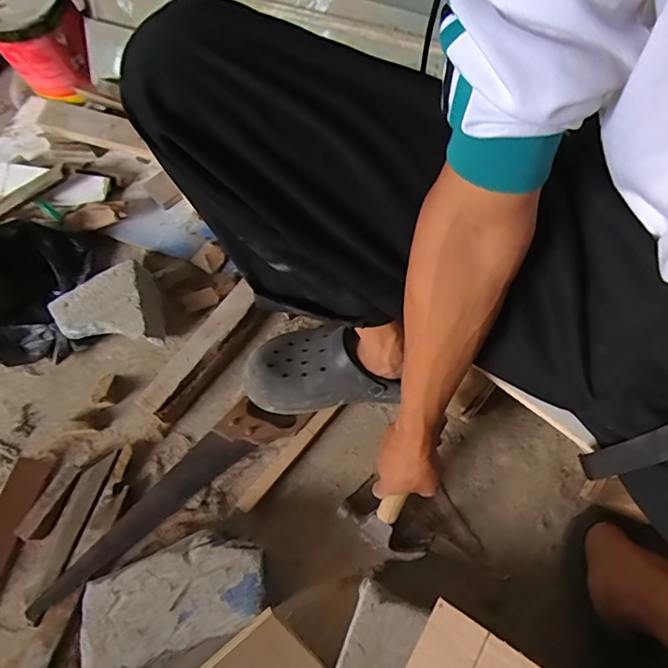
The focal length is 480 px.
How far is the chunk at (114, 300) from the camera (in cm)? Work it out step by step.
Edges: (48, 305), (163, 305)
Physical span ≈ 17.2 cm
Span in pixels = 163 - 48 = 115 px
Depth = focal length × physical span / span in pixels = 480 × 17.2 / 115 = 71.8 cm
